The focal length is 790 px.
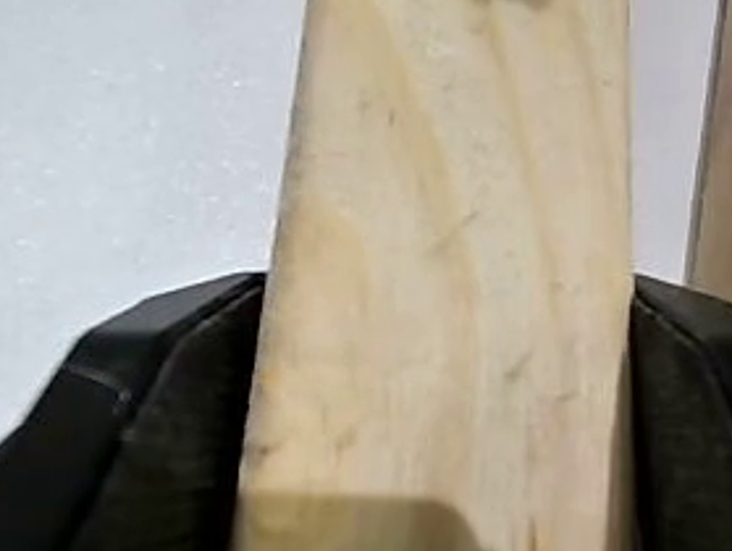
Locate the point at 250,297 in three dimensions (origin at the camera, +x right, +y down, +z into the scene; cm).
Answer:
(-1.2, 0.2, 8.7)

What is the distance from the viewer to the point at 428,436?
82 millimetres

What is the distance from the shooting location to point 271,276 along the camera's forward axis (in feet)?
0.28

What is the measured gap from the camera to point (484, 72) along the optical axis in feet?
0.30

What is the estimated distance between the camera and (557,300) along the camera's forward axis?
3.41 inches

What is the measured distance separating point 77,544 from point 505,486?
3.9cm

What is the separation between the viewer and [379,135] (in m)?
0.09

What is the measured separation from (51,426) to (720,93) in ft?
0.32

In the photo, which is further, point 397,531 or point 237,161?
point 237,161

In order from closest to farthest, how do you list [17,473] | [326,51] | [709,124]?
[17,473] < [326,51] < [709,124]

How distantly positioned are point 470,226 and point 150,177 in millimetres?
43

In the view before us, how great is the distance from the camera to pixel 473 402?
0.08 metres

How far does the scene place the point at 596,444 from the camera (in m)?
0.08

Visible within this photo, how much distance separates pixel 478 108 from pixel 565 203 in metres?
0.01

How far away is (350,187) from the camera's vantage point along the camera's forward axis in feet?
0.29

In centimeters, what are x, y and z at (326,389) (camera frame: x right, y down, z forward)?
(-0.4, 1.2, 8.3)

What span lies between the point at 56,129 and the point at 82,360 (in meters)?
0.05

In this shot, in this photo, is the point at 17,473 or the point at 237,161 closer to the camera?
the point at 17,473

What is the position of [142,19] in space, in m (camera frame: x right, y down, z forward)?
(-0.030, -0.035, 0.110)

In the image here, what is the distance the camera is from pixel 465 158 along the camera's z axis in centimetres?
9.0

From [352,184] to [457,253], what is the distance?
0.01 meters

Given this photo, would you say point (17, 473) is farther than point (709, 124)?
No

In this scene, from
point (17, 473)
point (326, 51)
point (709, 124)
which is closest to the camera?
point (17, 473)
